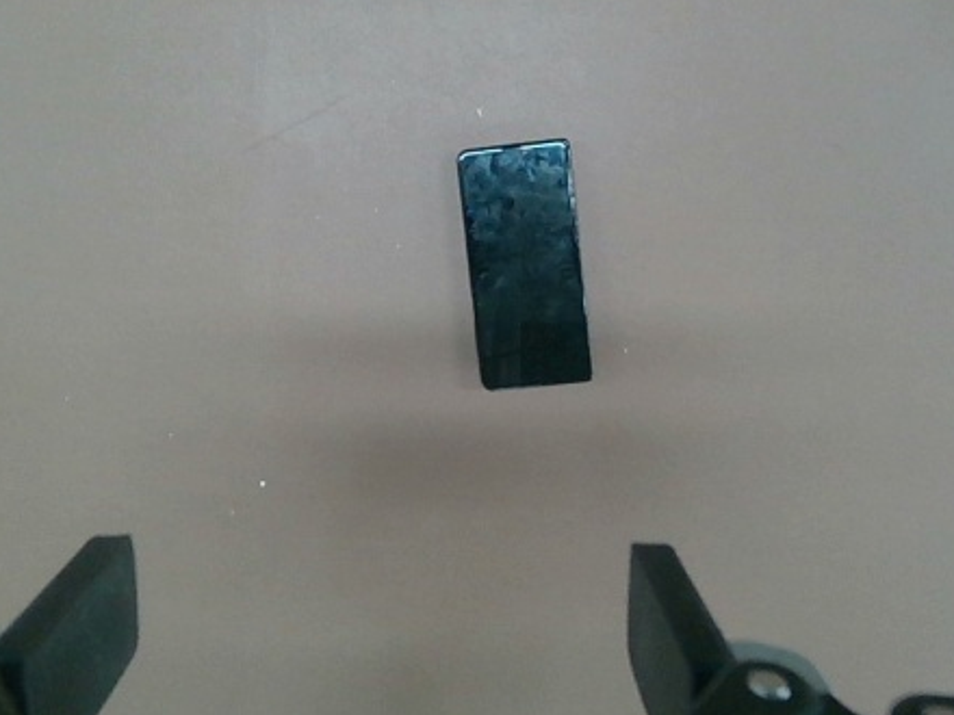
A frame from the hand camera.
Aligning the TCP with the phone at (525, 267) requires a shift to the right.
Along the tool axis, the phone at (525, 267) sits beyond the tool tip by 15 in.
